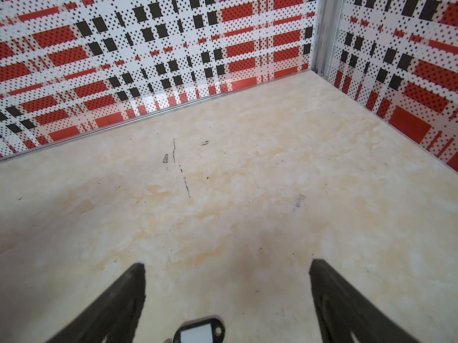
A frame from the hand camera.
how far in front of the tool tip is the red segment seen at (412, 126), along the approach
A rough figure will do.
It's 11 inches.
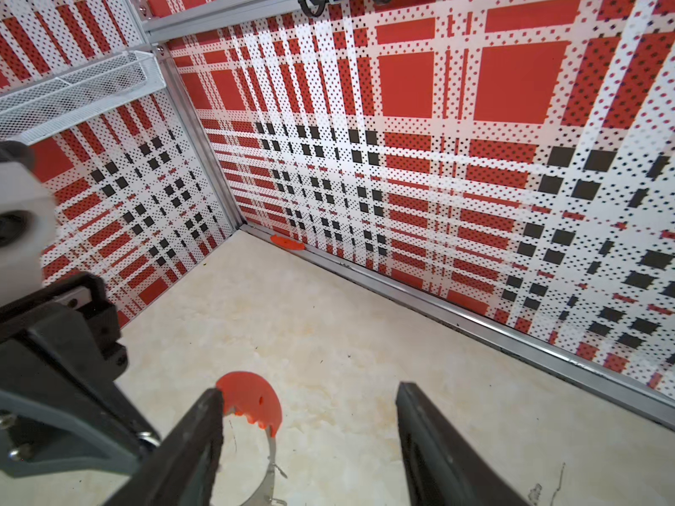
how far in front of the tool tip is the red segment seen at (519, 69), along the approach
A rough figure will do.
It's 10 inches.
